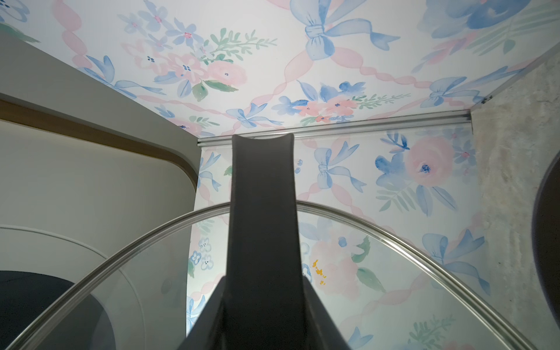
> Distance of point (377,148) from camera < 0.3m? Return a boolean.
False
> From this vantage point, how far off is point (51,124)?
0.853m.
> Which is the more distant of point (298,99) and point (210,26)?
Point (298,99).
